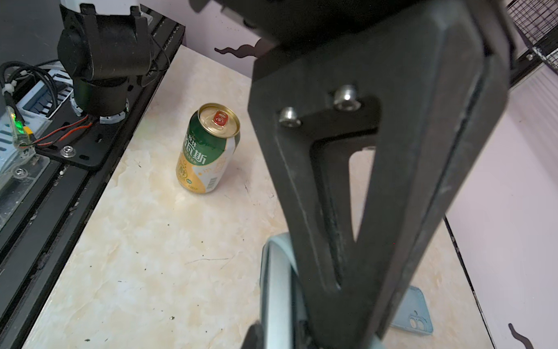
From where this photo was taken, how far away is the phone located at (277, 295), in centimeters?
It's 8.2 centimeters away.
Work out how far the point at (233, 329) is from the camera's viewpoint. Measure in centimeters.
32.2 centimeters or so.
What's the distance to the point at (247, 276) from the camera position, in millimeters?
It's about 366 millimeters away.
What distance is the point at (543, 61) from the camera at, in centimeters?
Estimated at 61.4 centimeters.
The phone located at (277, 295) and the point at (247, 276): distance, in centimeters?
Roughly 30.2 centimeters in a straight line.
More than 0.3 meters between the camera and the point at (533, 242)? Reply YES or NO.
YES
